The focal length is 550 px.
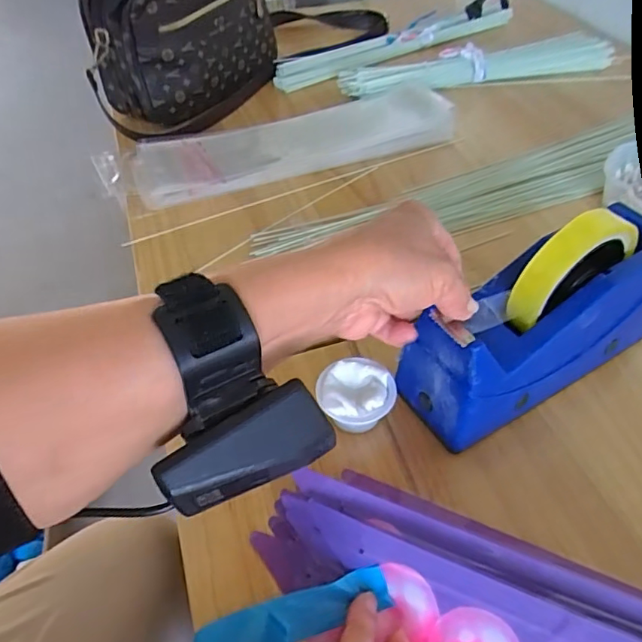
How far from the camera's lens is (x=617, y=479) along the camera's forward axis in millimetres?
364

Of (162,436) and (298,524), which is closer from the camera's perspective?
(162,436)

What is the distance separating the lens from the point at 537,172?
0.603 metres

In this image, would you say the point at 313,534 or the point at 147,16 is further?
the point at 147,16

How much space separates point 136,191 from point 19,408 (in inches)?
16.39

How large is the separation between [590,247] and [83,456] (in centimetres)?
30.1

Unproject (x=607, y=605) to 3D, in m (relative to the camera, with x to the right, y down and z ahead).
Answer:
(0.143, 0.142, 0.276)

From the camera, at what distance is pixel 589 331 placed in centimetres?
36.7

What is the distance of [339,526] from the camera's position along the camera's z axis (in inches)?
12.90

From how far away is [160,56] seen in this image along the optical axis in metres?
0.643

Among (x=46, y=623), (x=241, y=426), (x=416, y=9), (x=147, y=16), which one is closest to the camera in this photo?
(x=241, y=426)

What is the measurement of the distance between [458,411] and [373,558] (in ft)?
0.335

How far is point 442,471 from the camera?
370mm

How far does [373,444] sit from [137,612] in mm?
183

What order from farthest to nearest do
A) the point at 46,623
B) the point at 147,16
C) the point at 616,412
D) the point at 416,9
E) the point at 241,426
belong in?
the point at 416,9 > the point at 147,16 > the point at 616,412 > the point at 46,623 > the point at 241,426

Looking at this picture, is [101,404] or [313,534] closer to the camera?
[101,404]

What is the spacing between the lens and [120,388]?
206 mm

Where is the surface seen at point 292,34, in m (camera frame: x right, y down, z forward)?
(-0.046, -0.466, 0.898)

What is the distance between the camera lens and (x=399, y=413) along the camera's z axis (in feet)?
1.301

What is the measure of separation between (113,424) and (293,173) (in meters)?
0.456

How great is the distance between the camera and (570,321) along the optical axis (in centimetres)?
35.3

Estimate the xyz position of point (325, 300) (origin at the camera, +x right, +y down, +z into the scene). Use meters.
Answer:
(0.002, -0.009, 0.252)

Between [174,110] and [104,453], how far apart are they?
0.577 meters
